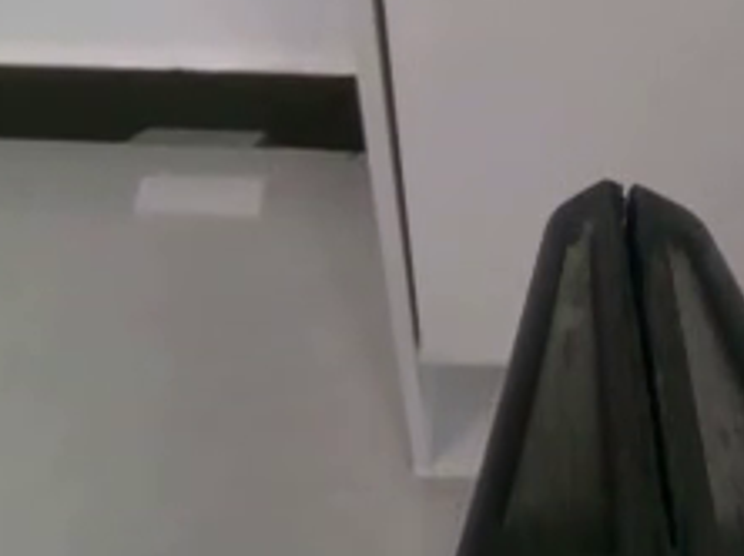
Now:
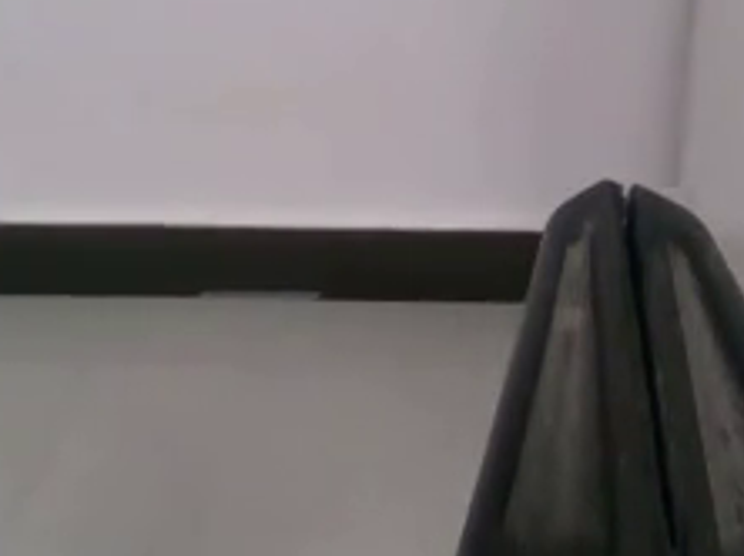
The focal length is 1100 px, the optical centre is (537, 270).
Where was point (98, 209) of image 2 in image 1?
out of view
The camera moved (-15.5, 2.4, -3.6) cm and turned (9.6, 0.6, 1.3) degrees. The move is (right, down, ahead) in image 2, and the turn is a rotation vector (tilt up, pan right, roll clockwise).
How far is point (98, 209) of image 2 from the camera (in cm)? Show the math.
In image 1: out of view, so can't triangulate
Depth ~ 70.7 cm
